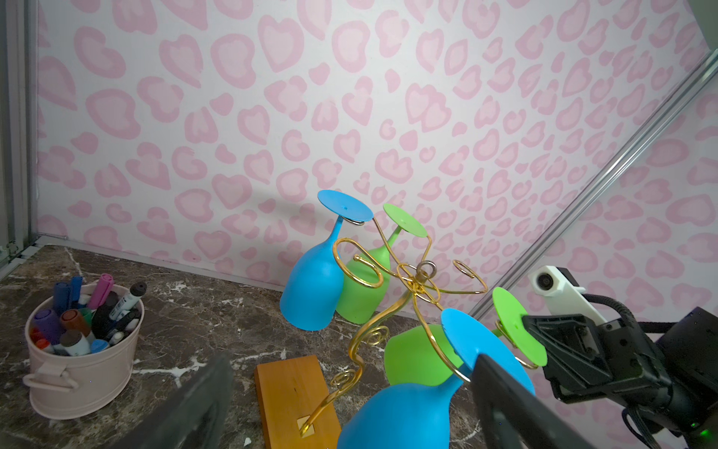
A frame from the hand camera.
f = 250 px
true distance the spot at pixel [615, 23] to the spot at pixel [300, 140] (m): 0.705
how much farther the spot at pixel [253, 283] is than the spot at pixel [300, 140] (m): 0.097
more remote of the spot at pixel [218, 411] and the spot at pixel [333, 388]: spot at pixel [333, 388]
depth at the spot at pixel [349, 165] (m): 0.546
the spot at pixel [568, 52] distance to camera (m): 0.543
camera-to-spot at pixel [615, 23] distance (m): 0.533
